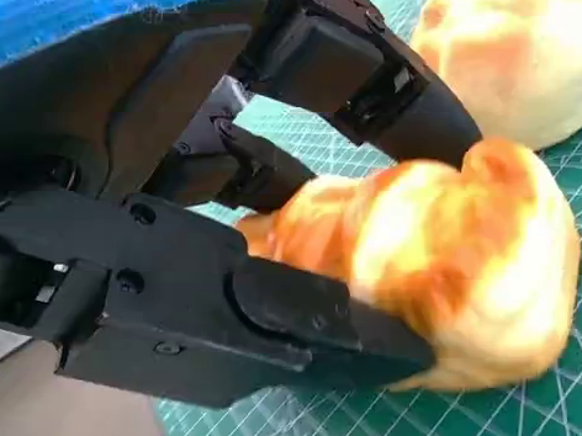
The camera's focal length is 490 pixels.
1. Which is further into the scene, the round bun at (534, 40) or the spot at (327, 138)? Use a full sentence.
Out of the round bun at (534, 40) and the spot at (327, 138), the one further from the camera is the spot at (327, 138).
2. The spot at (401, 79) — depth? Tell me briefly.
The spot at (401, 79) is at a depth of 12.6 cm.
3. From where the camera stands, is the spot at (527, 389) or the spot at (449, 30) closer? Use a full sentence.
The nearer to the camera, of the spot at (527, 389) and the spot at (449, 30), is the spot at (527, 389).
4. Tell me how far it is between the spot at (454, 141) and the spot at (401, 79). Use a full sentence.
The estimated distance from the spot at (401, 79) to the spot at (454, 141) is 2.2 cm.
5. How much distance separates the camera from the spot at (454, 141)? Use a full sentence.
The range from the camera to the spot at (454, 141) is 13.3 cm.
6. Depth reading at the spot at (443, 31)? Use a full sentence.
Along the camera's viewing axis, the spot at (443, 31) is 16.0 cm out.
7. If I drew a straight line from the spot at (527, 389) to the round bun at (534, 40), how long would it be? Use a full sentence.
Going straight from the spot at (527, 389) to the round bun at (534, 40) covers 9.6 cm.
